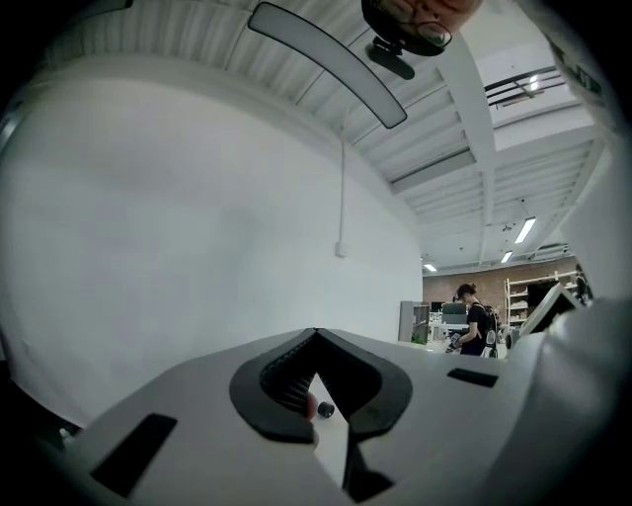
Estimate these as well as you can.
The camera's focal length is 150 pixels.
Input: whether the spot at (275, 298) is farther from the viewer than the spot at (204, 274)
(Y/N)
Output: Y
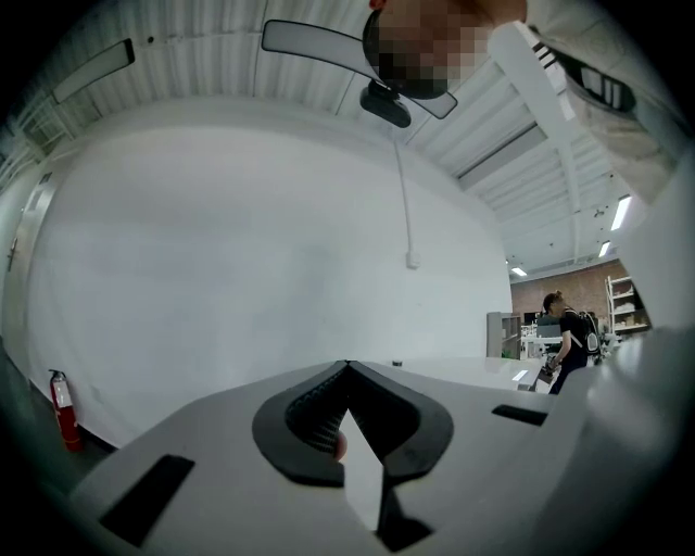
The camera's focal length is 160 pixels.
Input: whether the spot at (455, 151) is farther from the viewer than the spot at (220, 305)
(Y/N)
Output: Y
